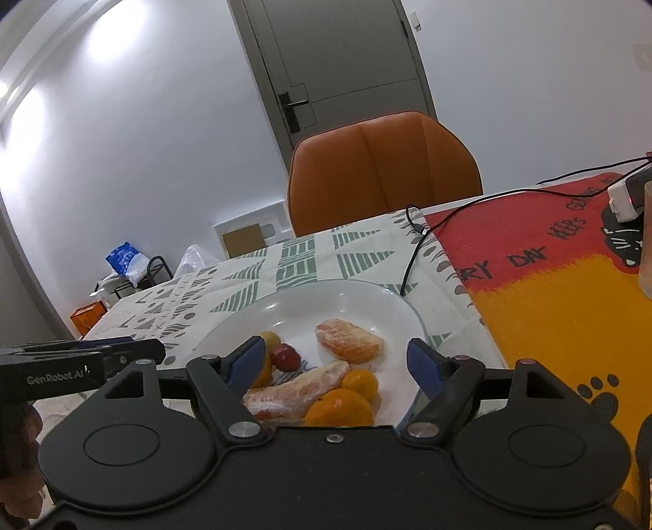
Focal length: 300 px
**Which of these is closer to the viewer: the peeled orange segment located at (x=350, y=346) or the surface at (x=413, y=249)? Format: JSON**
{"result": "peeled orange segment located at (x=350, y=346)"}

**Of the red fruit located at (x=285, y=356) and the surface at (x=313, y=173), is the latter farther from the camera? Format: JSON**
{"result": true}

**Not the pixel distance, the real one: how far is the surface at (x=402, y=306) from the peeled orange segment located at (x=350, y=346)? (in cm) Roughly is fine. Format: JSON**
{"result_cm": 5}

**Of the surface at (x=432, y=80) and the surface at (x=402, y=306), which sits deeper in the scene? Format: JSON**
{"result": "surface at (x=432, y=80)"}

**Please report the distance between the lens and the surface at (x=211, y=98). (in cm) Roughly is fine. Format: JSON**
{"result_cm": 138}

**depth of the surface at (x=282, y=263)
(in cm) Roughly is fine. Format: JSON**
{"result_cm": 44}

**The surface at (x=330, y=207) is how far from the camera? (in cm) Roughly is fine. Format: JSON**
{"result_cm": 69}

